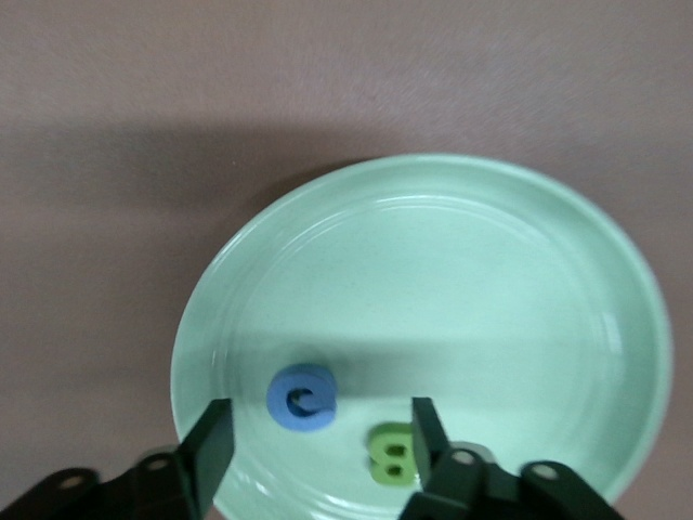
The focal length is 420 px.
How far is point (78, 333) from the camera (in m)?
0.18
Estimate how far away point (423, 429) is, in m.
0.13
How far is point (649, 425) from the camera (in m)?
0.17
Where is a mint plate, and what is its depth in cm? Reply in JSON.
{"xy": [520, 282], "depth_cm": 17.6}
